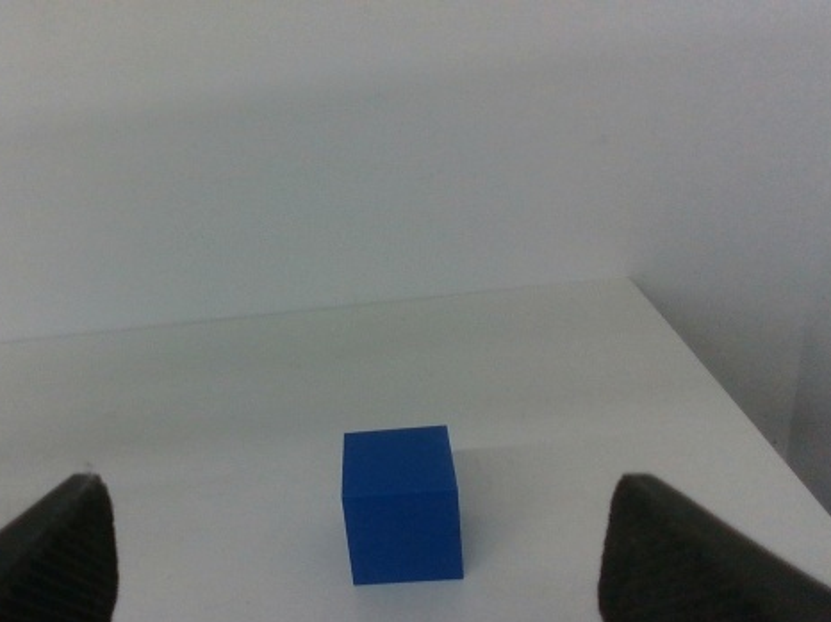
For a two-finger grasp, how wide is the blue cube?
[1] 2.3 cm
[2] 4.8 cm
2

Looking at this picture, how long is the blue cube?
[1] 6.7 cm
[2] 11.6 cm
1

